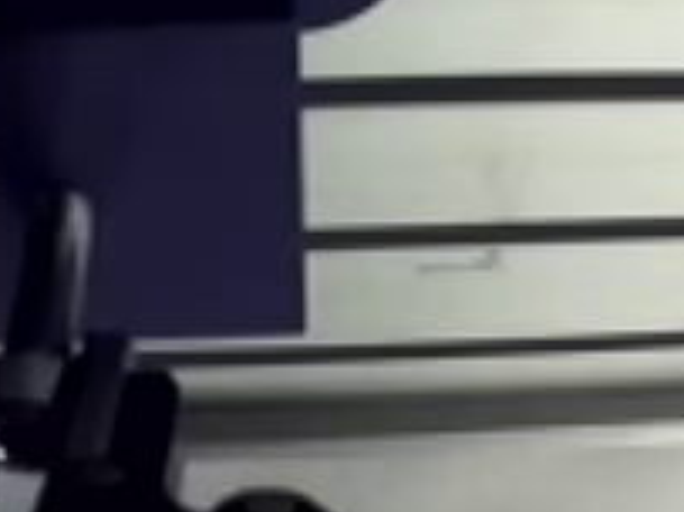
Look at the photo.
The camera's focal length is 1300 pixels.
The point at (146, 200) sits 19.1 cm from the camera.
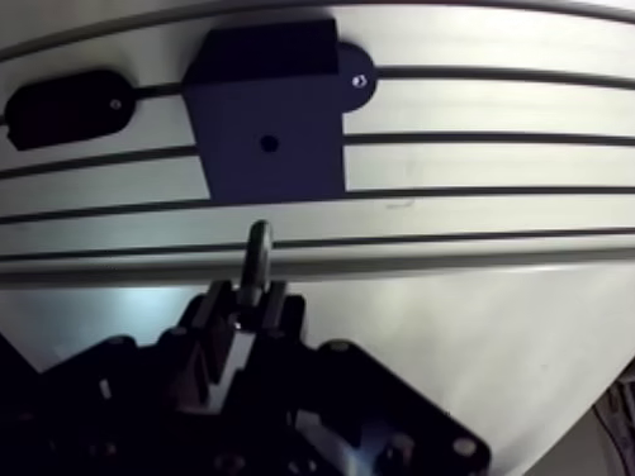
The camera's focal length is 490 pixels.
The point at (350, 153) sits 32.8 cm from the camera.
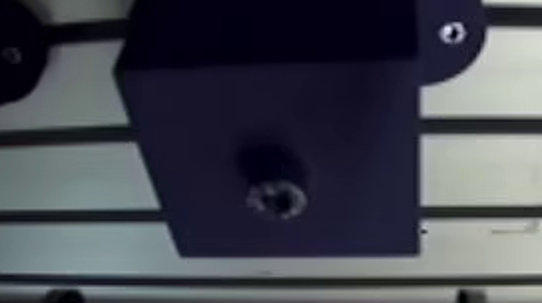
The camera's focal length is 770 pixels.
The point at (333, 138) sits 19.1 cm from the camera.
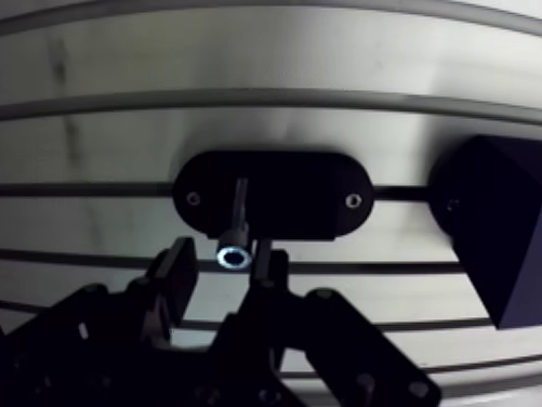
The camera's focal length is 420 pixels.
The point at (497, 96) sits 18.8 cm from the camera.
